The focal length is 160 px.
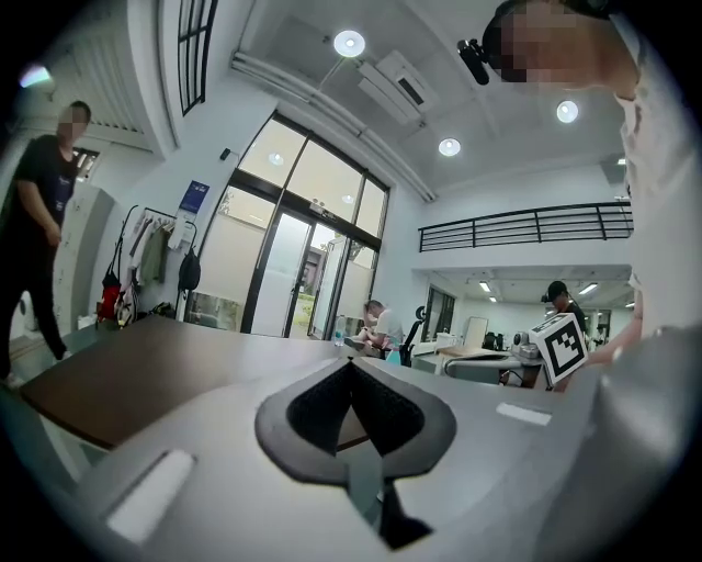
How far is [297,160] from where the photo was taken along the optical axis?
2.728 metres

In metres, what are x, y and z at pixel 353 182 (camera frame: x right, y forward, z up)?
(0.004, 3.620, 2.287)

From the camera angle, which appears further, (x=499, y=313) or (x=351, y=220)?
(x=499, y=313)

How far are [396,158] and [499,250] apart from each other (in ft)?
10.523

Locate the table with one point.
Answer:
(142,363)

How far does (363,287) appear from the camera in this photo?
3810 millimetres

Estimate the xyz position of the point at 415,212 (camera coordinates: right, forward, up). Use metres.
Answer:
(1.819, 4.567, 1.980)

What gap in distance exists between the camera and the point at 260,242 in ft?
8.141

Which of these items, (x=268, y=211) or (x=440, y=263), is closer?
(x=268, y=211)

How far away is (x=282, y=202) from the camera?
2597 mm

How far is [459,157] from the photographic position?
3406mm

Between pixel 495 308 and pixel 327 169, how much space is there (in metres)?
7.768

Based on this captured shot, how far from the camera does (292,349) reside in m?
0.781

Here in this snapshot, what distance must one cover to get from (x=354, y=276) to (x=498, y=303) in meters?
6.374

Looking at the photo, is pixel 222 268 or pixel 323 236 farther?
pixel 323 236

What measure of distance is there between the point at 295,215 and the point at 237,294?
65.69 inches

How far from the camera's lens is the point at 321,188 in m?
3.106

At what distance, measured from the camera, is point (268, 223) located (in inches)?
99.91
